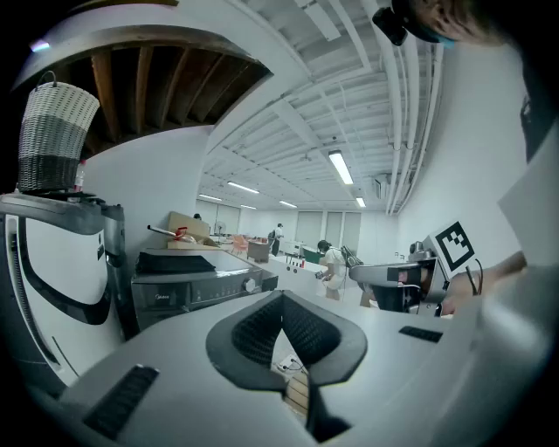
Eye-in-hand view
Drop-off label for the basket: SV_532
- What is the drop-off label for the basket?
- SV_532
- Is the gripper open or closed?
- Open
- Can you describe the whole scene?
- This is a wide fisheye view of a bright indoor workspace with white walls and long ceiling lights. A woven basket sits on top of a white and black item on the left, and a dark appliance stands near it. People and furniture can be seen farther back in the room.
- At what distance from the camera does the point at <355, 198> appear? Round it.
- about 14 ft
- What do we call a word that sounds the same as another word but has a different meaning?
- It is called a homophone, such as "pair" and "pear".
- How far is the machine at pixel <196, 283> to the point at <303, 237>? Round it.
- about 19 ft
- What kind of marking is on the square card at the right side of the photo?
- A black and white square marker pattern
